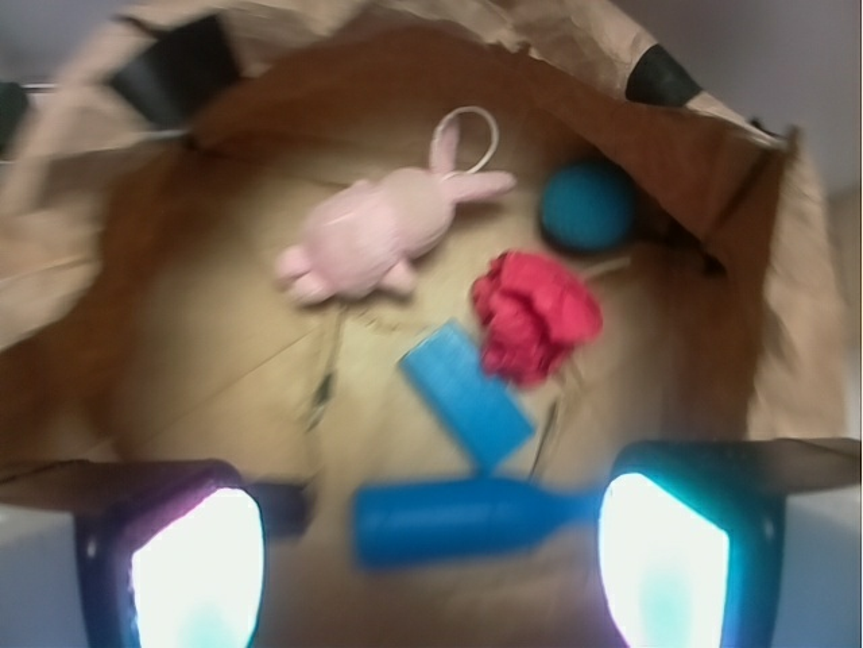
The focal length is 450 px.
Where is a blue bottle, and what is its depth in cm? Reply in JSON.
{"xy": [409, 525], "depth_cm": 16.8}
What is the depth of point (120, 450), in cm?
19.0
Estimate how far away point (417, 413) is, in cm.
20.3
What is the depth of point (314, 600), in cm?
19.0
